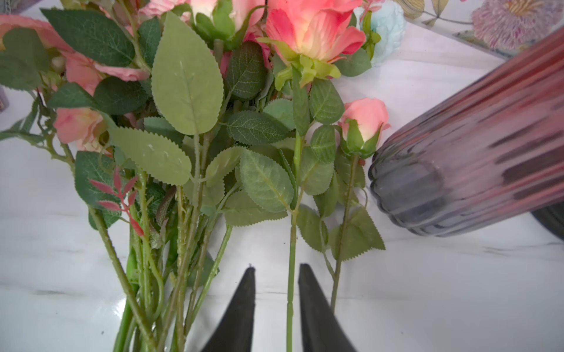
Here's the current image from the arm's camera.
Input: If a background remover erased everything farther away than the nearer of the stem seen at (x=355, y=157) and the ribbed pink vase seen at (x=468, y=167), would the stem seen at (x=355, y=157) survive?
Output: no
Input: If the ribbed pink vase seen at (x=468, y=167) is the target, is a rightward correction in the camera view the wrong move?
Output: no
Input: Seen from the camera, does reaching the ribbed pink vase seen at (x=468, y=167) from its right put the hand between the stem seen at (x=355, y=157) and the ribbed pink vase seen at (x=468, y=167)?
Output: no
